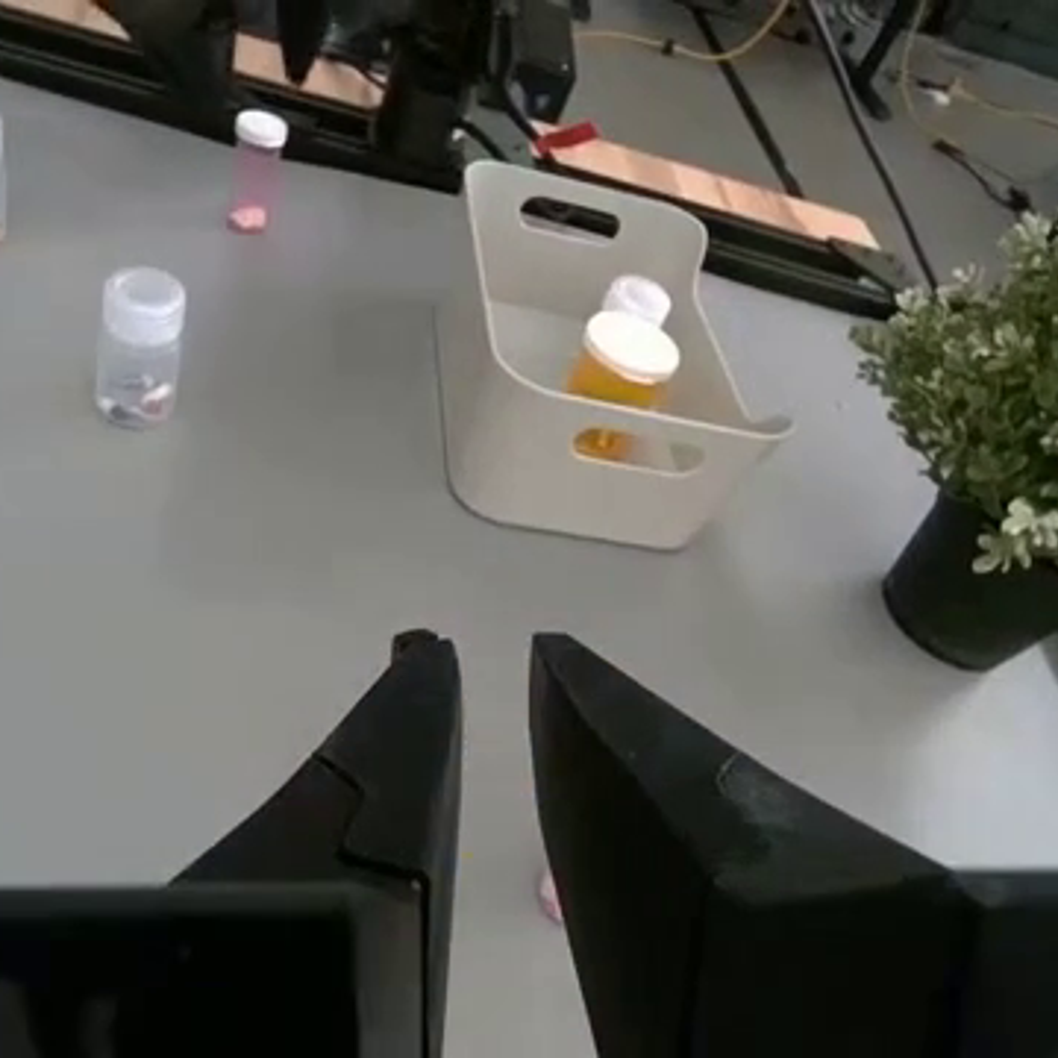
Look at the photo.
the way the bottle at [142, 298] has to move sideways to be horizontally centred in the shot: right.
In this picture, the white bin at [533, 277] is positioned, with respect to the bottle, to the right.
Along the camera's depth axis, the white bin at [533, 277] relative to the bottle is farther.
